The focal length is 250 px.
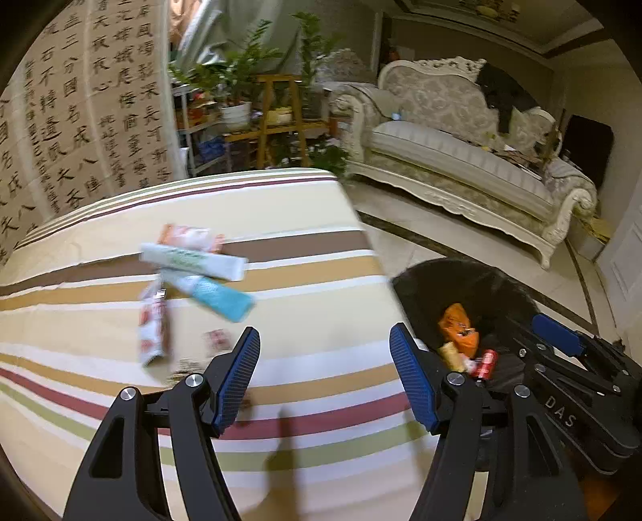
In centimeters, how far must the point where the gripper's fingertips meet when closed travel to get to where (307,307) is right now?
4.7

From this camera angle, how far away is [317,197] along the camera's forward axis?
11.38 inches

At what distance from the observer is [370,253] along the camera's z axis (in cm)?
22.3

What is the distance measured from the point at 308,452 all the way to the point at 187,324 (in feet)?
0.395

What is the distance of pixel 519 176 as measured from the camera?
101.2 centimetres

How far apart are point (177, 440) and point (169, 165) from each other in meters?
1.120

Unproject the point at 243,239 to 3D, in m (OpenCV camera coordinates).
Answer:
(-0.078, -0.029, 0.227)

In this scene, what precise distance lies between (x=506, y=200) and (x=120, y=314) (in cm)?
162.0

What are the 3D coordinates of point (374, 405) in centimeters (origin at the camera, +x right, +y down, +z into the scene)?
(3.0, 8.1, 12.7)

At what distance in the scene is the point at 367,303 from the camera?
0.596ft

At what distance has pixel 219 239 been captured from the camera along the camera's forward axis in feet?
0.688

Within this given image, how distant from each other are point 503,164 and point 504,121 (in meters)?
0.584

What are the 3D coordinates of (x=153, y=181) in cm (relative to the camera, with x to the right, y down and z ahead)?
(-72.0, -37.0, 80.3)

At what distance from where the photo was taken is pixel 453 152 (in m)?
1.152

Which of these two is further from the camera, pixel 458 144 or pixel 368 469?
pixel 458 144

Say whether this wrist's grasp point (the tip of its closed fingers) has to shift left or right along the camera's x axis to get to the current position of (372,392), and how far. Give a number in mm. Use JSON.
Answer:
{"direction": "right", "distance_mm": 29}

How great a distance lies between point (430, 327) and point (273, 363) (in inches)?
10.01

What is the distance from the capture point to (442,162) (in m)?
1.198

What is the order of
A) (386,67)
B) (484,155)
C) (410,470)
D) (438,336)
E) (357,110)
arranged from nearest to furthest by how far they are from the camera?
(410,470) → (438,336) → (484,155) → (357,110) → (386,67)

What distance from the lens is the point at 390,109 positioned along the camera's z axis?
4.839ft

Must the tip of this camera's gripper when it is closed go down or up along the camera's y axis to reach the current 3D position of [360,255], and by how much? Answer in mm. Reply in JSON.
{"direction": "up", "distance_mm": 47}

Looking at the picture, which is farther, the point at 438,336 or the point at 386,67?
the point at 386,67

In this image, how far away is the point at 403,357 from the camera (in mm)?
93

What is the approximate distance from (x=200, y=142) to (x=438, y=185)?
142.4 cm

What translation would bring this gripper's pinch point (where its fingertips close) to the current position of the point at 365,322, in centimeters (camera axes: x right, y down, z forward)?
(2.9, 0.2, 3.9)

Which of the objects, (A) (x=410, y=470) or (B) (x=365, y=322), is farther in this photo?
(B) (x=365, y=322)

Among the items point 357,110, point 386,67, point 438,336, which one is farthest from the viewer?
point 386,67
